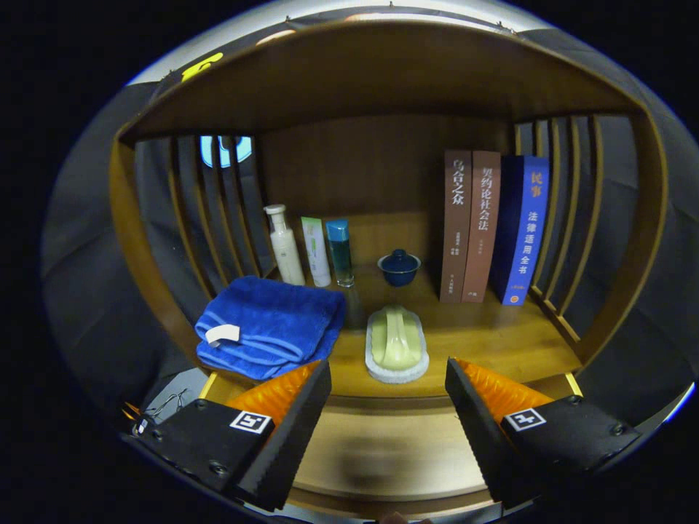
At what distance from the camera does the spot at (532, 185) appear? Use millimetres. Roughly 231mm.
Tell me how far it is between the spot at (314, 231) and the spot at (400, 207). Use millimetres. Roughly 180mm.
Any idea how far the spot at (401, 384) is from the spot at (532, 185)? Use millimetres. Roughly 334mm.
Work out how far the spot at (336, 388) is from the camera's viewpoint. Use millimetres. Roughly 239mm.
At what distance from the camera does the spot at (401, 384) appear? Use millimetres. Roughly 231mm.
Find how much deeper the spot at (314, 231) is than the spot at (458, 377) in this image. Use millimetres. Roughly 312mm.
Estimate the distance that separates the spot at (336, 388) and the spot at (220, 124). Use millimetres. Roughly 462mm.
